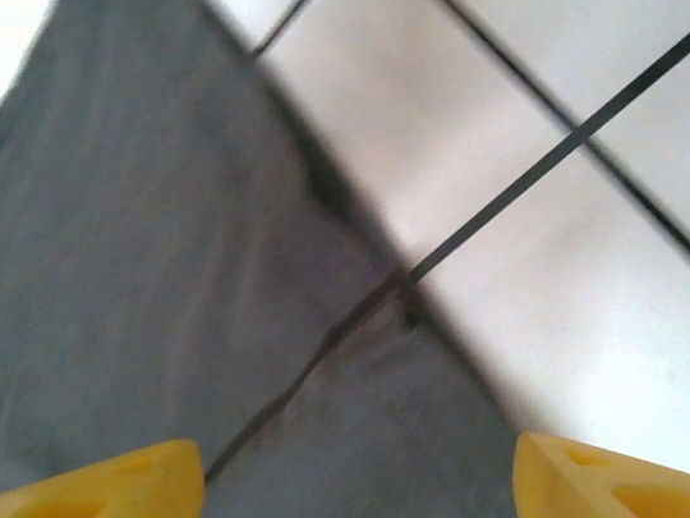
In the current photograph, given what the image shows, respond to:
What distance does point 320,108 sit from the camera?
0.173m

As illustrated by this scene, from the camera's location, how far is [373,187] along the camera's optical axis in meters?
0.163

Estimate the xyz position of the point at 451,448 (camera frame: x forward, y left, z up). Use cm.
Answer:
(14.8, -3.2, -5.6)

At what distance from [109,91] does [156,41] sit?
1.32 inches

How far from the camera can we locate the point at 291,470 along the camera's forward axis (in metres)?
0.174

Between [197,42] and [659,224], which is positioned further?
[197,42]

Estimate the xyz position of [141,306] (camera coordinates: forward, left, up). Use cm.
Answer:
(21.2, 8.6, -2.0)

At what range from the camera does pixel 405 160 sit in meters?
0.158

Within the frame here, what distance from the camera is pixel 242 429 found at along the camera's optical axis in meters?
0.185

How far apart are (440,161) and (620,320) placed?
6.6 cm

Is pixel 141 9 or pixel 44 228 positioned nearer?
pixel 141 9

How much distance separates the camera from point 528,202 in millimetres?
140

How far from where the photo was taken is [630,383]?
0.127 m

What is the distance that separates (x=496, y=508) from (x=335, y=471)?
2.08 inches

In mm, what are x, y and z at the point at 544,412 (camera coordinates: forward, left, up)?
(136, -55, -42)

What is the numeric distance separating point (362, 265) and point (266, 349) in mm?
48

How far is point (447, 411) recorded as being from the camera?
5.84 inches

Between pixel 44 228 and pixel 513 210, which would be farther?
pixel 44 228

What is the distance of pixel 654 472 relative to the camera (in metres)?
0.071

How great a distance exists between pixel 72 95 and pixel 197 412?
160mm

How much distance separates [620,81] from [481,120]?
0.036m

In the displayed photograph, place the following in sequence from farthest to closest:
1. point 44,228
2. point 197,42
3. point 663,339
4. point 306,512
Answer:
point 44,228 > point 197,42 > point 306,512 > point 663,339

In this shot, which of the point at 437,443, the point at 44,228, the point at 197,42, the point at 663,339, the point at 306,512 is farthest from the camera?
the point at 44,228
